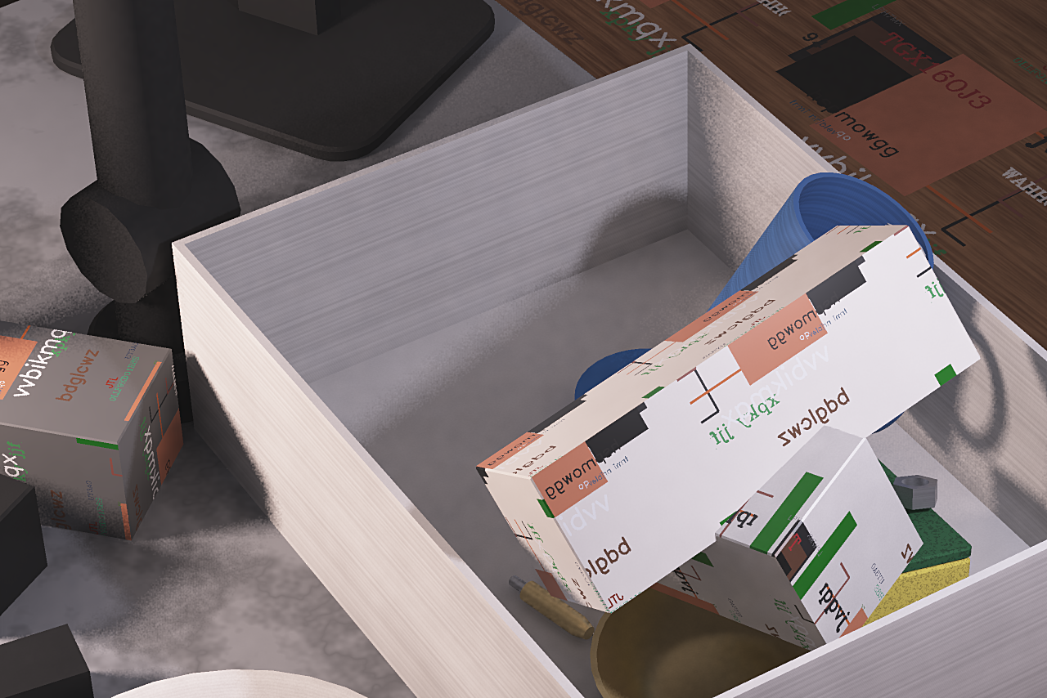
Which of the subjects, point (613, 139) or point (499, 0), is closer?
point (613, 139)

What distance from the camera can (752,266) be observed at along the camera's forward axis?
5.335 feet

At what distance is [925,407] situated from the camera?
1.68 meters

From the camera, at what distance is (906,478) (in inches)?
61.97

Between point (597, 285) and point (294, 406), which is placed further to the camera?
point (597, 285)

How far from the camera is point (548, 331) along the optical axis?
5.826ft

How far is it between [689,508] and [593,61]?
175.9 centimetres

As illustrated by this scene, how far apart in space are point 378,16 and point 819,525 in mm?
634

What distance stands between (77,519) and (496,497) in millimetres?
268

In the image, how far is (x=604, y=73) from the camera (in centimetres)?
317.0

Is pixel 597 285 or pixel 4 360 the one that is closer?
pixel 4 360

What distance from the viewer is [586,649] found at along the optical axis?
1.60 m

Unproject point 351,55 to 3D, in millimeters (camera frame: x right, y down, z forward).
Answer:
(-99, -168, 1960)

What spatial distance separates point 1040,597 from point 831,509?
107 millimetres

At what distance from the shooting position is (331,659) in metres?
1.60

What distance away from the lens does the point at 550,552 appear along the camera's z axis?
147.2 centimetres

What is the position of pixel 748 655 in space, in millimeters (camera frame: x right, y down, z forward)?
(104, 142, 1585)
